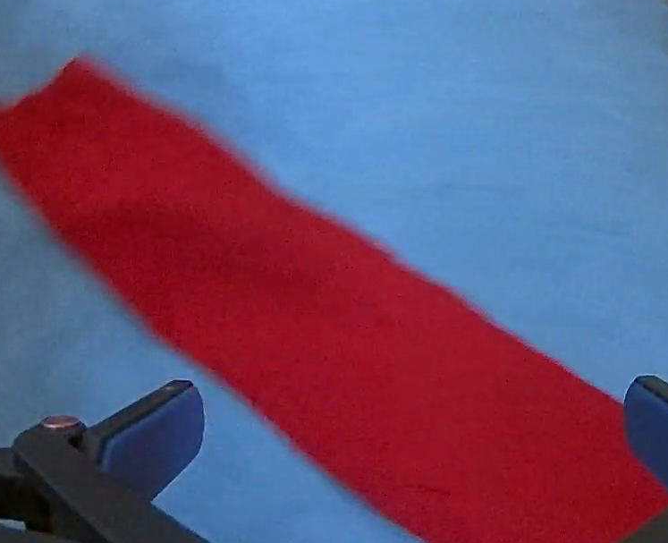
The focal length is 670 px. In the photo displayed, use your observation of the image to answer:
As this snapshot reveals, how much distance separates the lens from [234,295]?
263 millimetres

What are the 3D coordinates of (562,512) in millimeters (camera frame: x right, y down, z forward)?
(96, 106, 264)

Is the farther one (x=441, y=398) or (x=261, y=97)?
(x=261, y=97)

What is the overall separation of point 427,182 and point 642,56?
0.645m

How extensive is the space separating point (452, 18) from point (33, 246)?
0.433m

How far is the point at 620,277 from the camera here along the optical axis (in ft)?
1.376

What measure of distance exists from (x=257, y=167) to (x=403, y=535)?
0.590ft

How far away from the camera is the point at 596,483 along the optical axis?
0.283m

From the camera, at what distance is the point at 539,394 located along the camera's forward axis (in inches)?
12.06

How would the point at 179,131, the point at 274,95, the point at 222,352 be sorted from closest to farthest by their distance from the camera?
the point at 222,352 < the point at 179,131 < the point at 274,95

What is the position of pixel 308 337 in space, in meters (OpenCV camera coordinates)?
(-0.010, 0.027, 0.267)

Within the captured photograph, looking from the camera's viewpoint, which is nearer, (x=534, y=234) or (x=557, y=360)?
(x=557, y=360)

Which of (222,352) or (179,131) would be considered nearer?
(222,352)

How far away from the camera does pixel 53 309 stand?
0.223 meters

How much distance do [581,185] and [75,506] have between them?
1.520ft

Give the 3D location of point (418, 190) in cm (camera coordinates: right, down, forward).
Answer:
(4.7, -4.6, 36.9)

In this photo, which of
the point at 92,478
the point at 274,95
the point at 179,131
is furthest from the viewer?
the point at 274,95

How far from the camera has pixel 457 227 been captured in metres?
0.364

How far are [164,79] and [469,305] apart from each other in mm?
193

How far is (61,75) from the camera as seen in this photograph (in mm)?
290

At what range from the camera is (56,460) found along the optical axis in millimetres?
89

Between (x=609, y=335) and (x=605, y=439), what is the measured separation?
8.3 cm

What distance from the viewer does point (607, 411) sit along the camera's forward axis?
31.9cm
